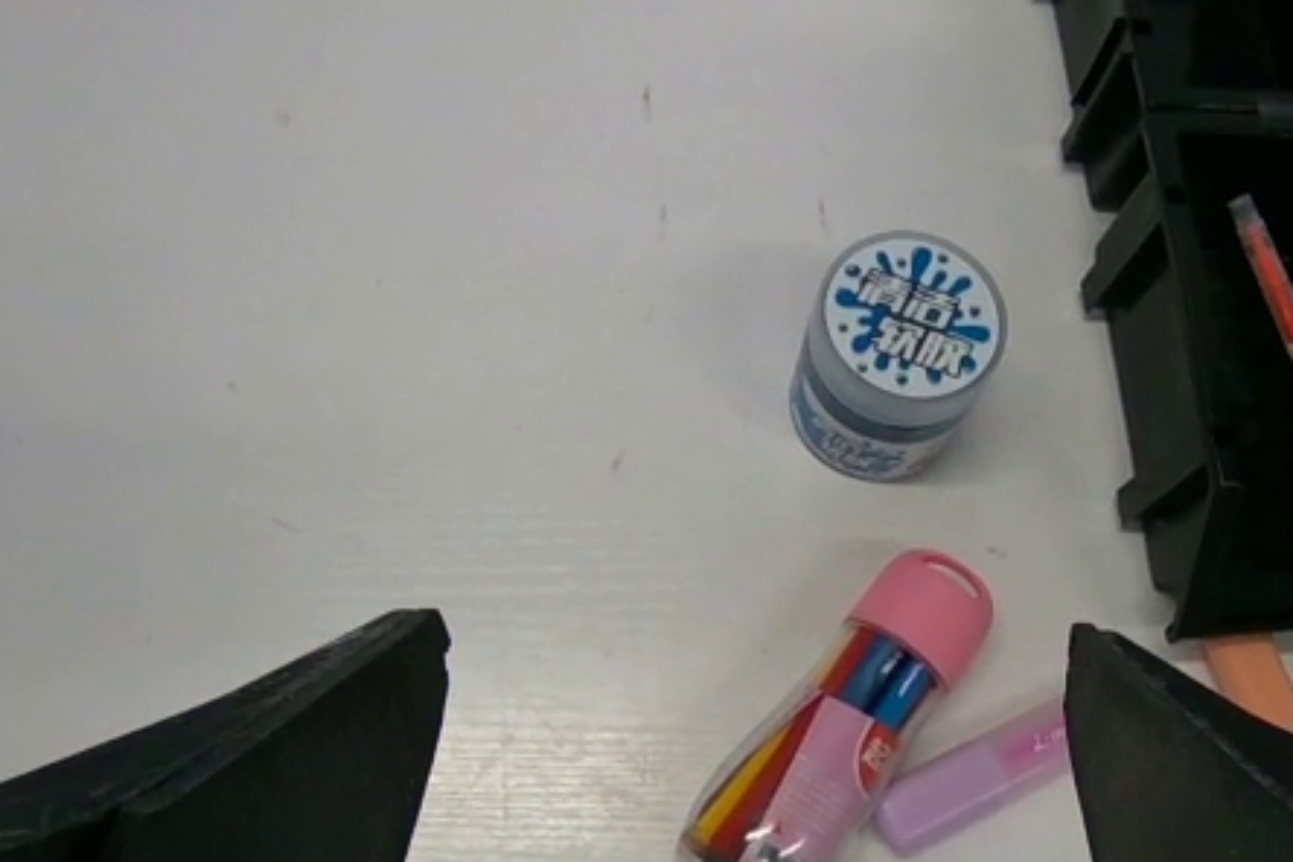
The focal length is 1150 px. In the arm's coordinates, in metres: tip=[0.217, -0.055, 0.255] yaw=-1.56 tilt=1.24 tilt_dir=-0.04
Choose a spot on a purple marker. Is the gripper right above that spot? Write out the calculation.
Purple marker: at (974, 781)
Going straight down, the gripper lands at: (675, 821)
Error right in the picture ≈ 0.097 m
Error up in the picture ≈ 0.013 m
Picture right, in the arm's axes = (cos(yaw), sin(yaw)) = (cos(-1.56), sin(-1.56)) = (0.011, -1.000)
Picture up, in the arm's axes = (-sin(yaw), cos(yaw)) = (1.000, 0.011)
Move = error right * picture right + error up * picture up = 0.097 * (0.011, -1.000) + 0.013 * (1.000, 0.011) = (0.014, -0.097) m
Target = tip + move = (0.217, -0.055) + (0.014, -0.097) = (0.231, -0.152) m
Length of the move = sqrt(0.014^2 + (-0.097)^2) = 0.098 m
Lined up (within 0.02 m)? 0.098 >= 0.02, so no
